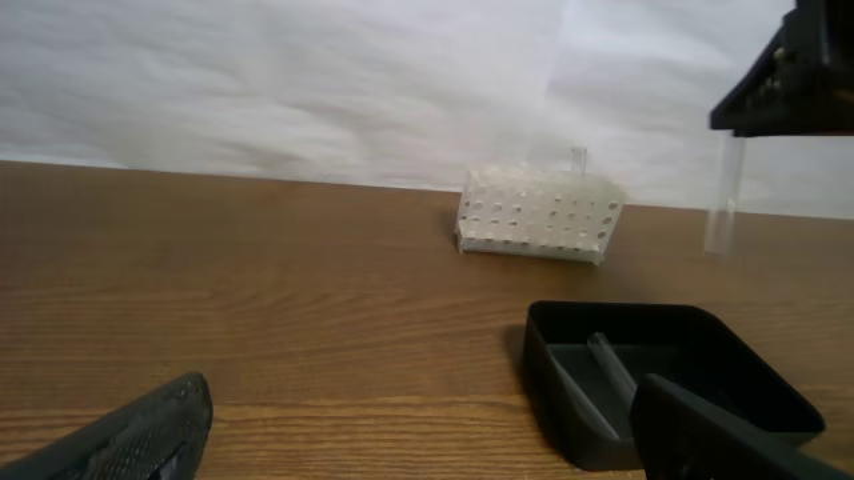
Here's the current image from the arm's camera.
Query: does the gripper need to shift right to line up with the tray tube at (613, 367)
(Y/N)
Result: Y
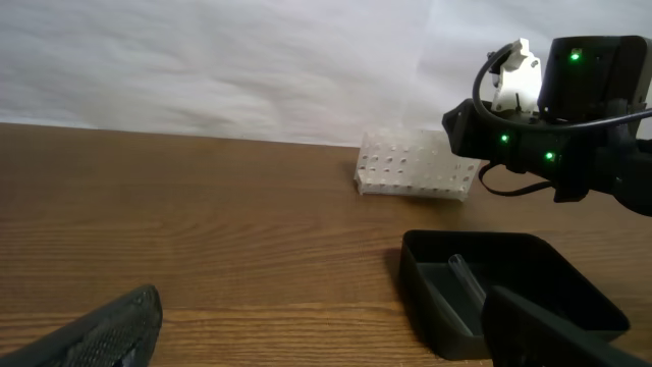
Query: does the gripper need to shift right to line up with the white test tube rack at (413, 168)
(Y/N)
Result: Y
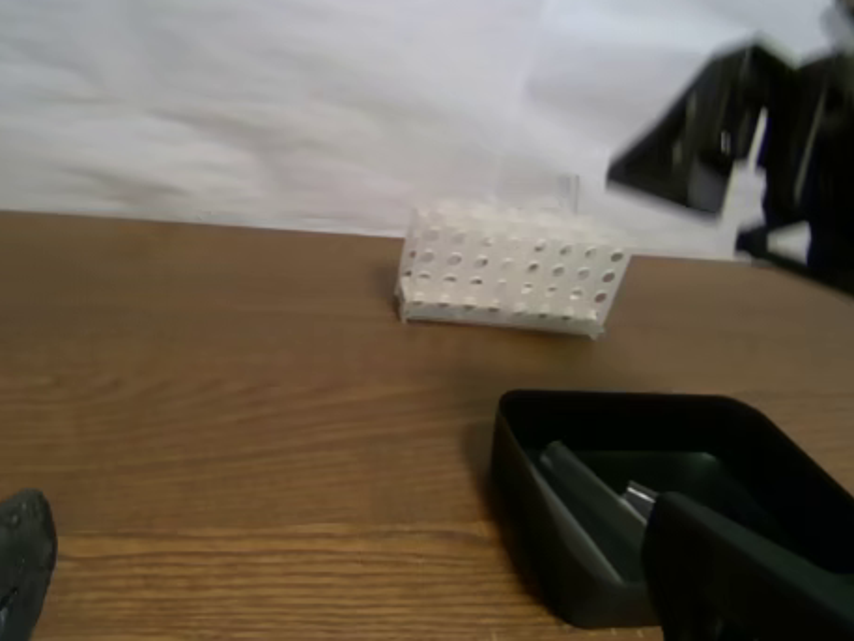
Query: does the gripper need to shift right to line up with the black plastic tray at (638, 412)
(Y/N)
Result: Y
